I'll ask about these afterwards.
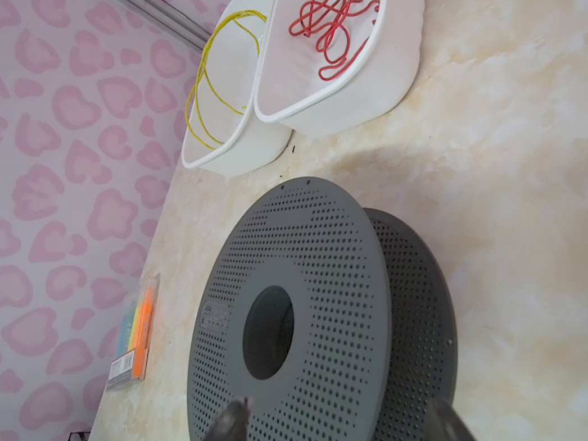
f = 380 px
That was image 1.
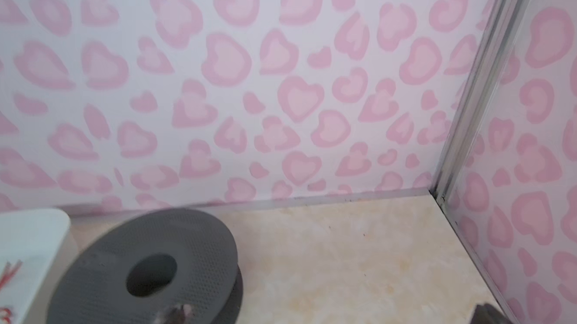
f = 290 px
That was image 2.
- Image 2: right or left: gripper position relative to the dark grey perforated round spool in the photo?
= right
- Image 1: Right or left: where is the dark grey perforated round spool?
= right
